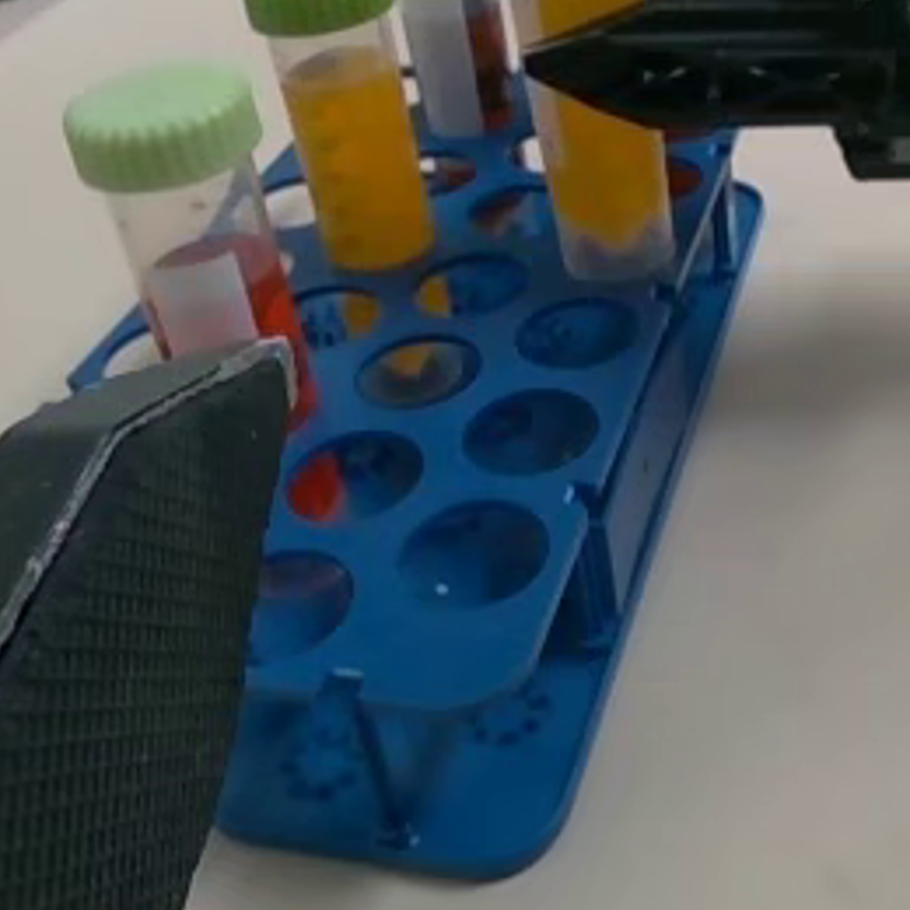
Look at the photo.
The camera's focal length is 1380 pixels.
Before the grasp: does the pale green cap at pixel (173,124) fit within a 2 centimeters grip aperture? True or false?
False.
